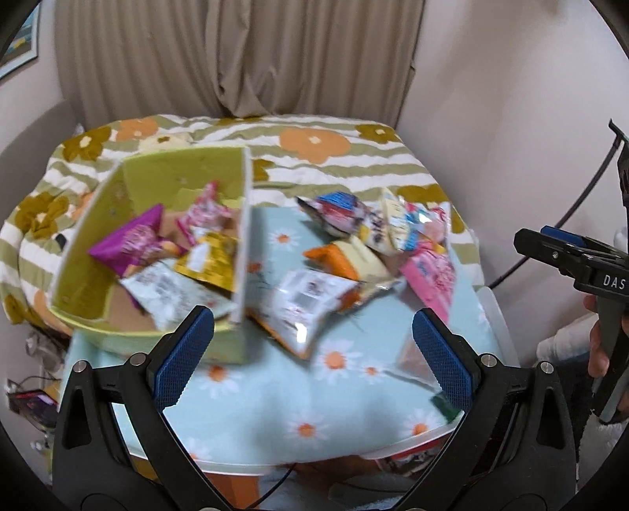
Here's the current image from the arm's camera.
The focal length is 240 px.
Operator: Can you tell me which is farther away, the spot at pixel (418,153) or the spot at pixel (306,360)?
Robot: the spot at pixel (418,153)
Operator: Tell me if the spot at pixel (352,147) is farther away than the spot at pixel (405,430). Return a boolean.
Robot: true
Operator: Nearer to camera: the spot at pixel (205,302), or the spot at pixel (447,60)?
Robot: the spot at pixel (205,302)
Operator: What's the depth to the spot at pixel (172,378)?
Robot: 6.4 centimeters
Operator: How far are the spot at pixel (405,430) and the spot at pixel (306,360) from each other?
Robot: 16.5 centimeters
